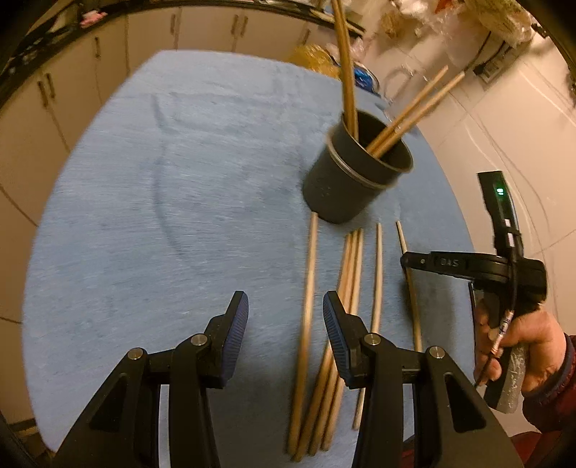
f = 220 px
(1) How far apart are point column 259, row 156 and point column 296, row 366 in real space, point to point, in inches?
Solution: 8.8 inches
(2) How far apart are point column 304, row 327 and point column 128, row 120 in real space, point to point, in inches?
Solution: 13.0 inches
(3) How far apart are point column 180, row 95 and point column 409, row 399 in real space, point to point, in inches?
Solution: 20.0 inches
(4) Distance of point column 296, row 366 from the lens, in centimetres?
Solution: 16.5 centimetres
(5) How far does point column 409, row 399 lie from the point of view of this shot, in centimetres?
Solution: 17.6 centimetres
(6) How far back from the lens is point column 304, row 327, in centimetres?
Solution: 18.0 centimetres
